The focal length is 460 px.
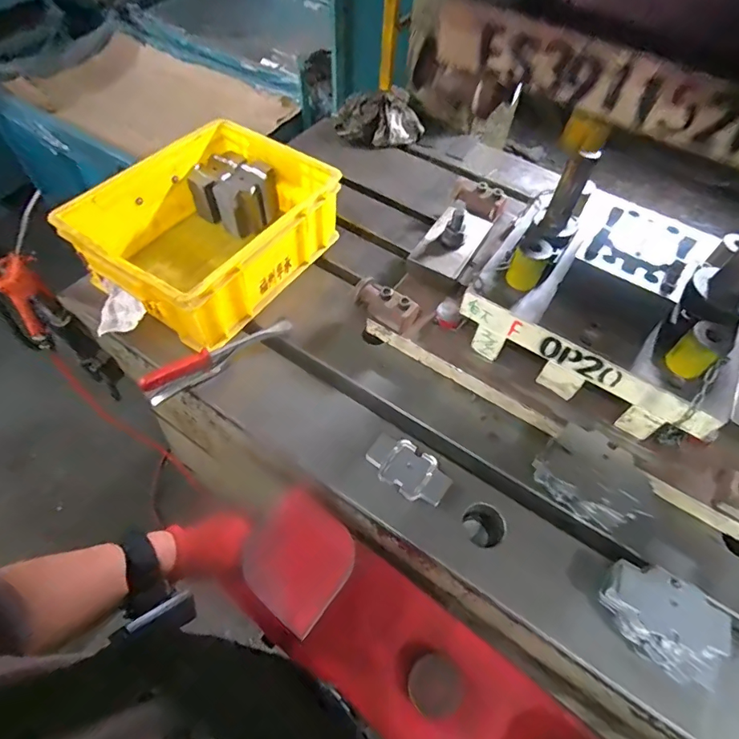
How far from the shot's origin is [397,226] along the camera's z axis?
0.877 meters

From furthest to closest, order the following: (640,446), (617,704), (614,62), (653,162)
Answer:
(653,162) → (640,446) → (617,704) → (614,62)

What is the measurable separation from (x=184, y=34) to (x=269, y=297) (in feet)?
7.158

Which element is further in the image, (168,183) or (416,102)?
(416,102)

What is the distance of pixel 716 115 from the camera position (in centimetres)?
33.5

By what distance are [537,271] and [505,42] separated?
0.891 feet

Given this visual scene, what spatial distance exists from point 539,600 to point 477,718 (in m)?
0.150

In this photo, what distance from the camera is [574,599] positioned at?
53.2cm

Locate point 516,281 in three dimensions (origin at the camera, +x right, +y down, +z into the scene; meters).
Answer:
(0.190, -0.114, 0.597)

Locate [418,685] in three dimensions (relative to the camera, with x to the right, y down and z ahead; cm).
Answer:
(5.6, 35.7, 52.9)

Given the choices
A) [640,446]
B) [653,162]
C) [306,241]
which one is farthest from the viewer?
[653,162]

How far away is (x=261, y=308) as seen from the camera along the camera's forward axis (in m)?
0.728

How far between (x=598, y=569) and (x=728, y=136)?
0.436m

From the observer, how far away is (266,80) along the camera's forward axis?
2304 mm

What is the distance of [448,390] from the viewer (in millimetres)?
649

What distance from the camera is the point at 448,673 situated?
1.751 ft

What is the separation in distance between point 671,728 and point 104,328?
840 mm

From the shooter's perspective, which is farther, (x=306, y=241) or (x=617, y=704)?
(x=306, y=241)

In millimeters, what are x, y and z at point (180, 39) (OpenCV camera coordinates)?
(-889, -1551, 2177)

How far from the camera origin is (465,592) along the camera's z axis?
55.7 cm

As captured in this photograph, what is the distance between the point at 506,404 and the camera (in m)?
0.635

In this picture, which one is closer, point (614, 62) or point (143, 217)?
point (614, 62)

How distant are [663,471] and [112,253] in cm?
86.6
